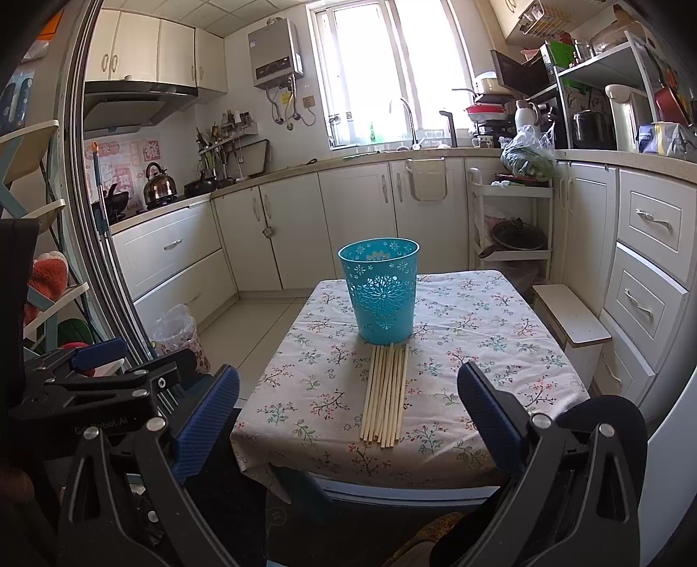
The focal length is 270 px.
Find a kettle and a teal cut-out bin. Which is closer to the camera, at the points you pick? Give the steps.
Kettle: at (160, 188), depth ≈ 129.0 cm
Teal cut-out bin: at (378, 266), depth ≈ 38.5 cm
Compare the depths: 38.5 < 129.0
Closer to the camera: teal cut-out bin
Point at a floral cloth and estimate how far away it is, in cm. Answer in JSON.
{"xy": [301, 416], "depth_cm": 33.0}
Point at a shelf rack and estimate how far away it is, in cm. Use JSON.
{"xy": [478, 189], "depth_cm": 91.9}
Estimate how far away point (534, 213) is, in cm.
103.9
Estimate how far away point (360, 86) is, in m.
1.493
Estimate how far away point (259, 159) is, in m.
1.736
